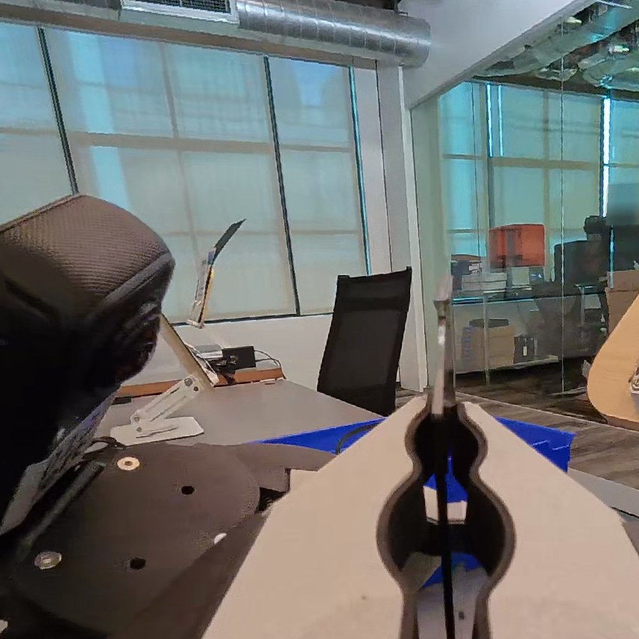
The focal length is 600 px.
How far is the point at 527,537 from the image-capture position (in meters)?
0.081

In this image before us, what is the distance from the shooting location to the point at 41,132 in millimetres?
5153

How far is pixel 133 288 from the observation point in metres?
0.134

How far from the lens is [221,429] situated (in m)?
1.264
